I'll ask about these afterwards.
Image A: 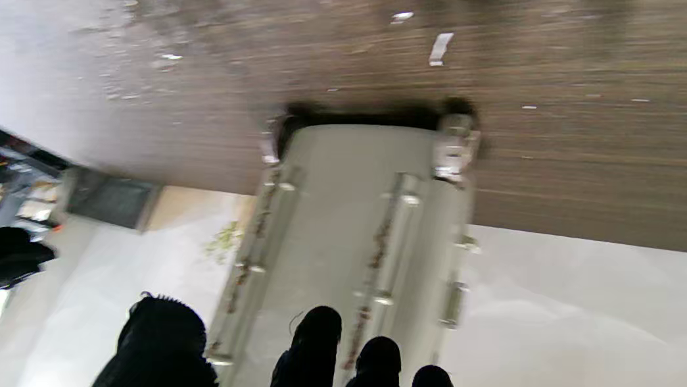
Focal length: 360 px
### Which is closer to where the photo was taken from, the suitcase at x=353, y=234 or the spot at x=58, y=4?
the suitcase at x=353, y=234

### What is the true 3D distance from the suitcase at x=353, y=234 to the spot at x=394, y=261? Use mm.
38 millimetres

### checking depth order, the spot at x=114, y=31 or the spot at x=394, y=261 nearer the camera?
the spot at x=394, y=261

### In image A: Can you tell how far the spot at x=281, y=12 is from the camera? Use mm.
257 millimetres

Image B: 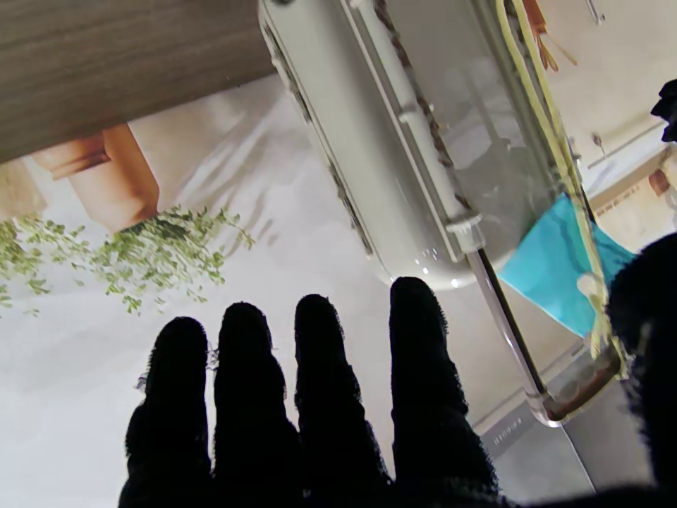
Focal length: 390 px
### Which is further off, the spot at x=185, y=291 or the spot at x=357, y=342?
the spot at x=357, y=342

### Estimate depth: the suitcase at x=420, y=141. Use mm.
262 millimetres

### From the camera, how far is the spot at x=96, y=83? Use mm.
331 millimetres

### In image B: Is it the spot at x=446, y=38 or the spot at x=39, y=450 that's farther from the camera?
the spot at x=39, y=450

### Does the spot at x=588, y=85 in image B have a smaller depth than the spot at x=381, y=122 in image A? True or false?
false

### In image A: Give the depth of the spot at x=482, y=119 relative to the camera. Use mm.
282 millimetres

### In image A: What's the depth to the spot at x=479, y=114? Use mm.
279 millimetres

